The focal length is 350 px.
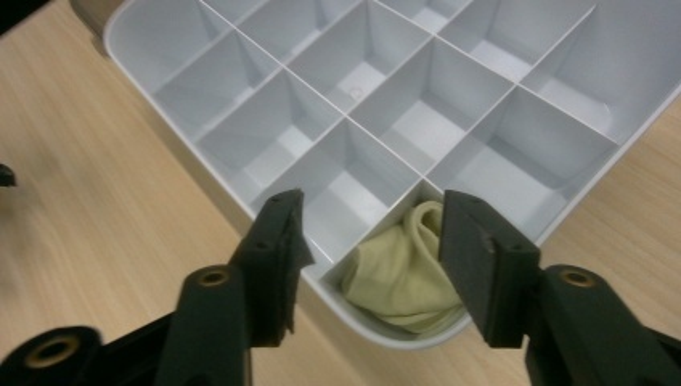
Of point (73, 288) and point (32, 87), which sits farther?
point (32, 87)

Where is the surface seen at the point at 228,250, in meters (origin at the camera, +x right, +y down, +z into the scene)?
(-0.081, 0.042, 0.256)

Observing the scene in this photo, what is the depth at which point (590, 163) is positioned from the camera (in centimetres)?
19.8

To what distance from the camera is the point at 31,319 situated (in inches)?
10.45

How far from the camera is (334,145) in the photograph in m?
0.23

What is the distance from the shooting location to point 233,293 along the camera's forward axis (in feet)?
0.21

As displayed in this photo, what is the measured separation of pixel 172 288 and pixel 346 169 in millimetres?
153

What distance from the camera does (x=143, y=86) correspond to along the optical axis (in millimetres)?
231

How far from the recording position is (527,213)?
22.6 cm

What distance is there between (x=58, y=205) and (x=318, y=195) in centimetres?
23.4

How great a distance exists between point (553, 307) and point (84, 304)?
31.2 centimetres

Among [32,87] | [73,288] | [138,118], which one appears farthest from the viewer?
[32,87]

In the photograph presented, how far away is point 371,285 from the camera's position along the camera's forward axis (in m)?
0.17

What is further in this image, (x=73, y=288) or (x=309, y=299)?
(x=73, y=288)

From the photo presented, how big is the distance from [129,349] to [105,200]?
28.5cm

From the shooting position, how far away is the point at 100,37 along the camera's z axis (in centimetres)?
37.2

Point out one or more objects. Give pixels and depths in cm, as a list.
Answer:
- tray (172, 36): 28.1 cm
- yellow cloth (405, 267): 17.6 cm

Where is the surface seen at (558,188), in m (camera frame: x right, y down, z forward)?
(0.142, -0.002, 0.226)
